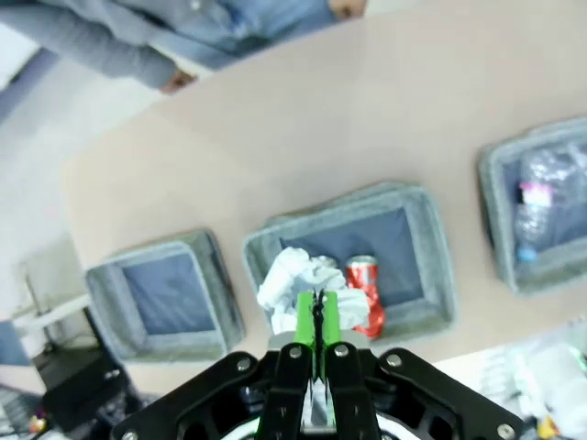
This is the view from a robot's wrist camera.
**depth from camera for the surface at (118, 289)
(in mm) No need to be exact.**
652 millimetres

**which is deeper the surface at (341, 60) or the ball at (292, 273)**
The surface at (341, 60)

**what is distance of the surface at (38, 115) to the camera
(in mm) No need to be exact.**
1764 millimetres

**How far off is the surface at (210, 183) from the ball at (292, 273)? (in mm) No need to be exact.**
442 millimetres

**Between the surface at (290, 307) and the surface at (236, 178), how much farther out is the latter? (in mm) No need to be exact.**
389 millimetres

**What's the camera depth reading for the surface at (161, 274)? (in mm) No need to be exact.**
628 millimetres

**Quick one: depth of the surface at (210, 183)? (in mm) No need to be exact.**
572 millimetres

